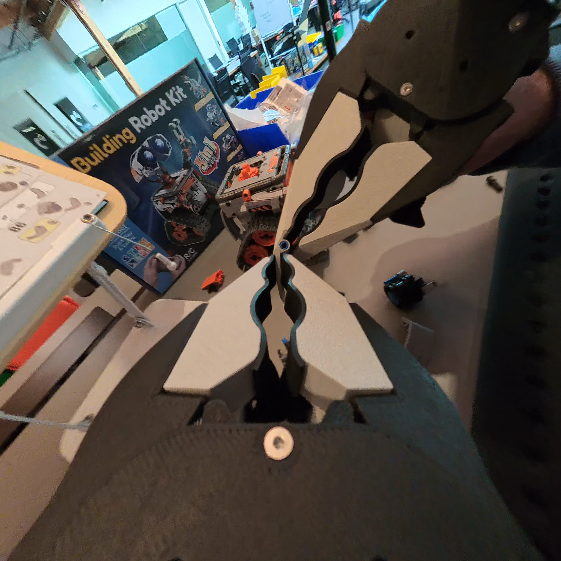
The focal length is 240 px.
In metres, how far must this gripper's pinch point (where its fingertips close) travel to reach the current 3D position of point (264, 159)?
0.21

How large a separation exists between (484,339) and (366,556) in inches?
8.32

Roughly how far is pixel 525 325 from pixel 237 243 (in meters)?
0.37

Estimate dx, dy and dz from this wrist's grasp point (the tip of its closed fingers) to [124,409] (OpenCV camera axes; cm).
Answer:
(-3.9, 4.8, -9.3)

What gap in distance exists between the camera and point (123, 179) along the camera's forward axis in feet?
1.11

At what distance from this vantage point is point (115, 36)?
4.67m

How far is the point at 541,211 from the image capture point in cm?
21.8

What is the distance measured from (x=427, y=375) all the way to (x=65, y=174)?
38.5cm

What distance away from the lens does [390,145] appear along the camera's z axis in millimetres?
124

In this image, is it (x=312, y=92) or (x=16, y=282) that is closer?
(x=16, y=282)

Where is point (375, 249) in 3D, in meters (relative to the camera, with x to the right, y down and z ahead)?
(0.120, -0.039, 0.295)

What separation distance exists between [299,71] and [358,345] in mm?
3399

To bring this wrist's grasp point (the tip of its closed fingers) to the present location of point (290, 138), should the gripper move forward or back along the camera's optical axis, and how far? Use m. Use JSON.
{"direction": "forward", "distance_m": 0.279}

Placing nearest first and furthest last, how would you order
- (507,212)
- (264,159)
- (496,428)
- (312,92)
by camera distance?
(496,428) → (507,212) → (264,159) → (312,92)

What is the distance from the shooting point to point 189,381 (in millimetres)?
65

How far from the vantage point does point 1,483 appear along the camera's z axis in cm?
30.5

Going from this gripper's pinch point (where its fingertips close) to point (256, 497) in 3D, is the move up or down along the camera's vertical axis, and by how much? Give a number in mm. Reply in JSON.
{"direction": "down", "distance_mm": 54}

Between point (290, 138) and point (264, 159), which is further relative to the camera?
point (290, 138)

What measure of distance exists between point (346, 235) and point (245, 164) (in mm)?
222

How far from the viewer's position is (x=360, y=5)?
365.8 cm

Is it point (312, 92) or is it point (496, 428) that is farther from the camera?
point (312, 92)

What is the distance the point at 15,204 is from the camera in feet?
0.74

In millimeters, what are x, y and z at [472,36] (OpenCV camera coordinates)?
(83, -106, 102)

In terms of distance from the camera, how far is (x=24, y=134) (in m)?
4.86

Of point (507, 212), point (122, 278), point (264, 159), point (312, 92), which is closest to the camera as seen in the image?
point (507, 212)

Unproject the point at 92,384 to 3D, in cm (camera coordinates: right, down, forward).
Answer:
(-28.0, 15.4, 35.0)

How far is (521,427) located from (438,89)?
19.6 centimetres
